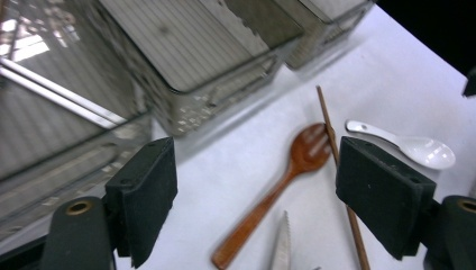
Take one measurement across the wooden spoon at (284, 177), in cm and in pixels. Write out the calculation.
True size ≈ 16.8 cm
Opposite edges: (212, 254), (327, 132)
Apparent size = √((327 − 212)² + (254 − 132)²) = 168 px
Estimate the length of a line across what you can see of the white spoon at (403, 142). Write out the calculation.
True size ≈ 13.4 cm
Opposite edges: (348, 120), (453, 162)
Apparent size = √((453 − 348)² + (162 − 120)²) = 113 px
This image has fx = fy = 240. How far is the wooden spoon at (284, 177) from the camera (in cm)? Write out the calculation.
Distance = focal length × true size ÷ apparent size = 240 × 16.8 ÷ 168 = 24.0 cm
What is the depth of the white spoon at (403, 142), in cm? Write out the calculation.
Distance = focal length × true size ÷ apparent size = 240 × 13.4 ÷ 113 = 28.5 cm
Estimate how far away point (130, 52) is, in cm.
19.0
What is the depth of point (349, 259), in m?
0.227
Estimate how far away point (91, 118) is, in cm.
21.4
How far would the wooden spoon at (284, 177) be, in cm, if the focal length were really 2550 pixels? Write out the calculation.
Distance = focal length × true size ÷ apparent size = 2550 × 16.8 ÷ 168 = 255.0 cm
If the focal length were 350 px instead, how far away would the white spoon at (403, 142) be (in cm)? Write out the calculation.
Distance = focal length × true size ÷ apparent size = 350 × 13.4 ÷ 113 = 41.5 cm
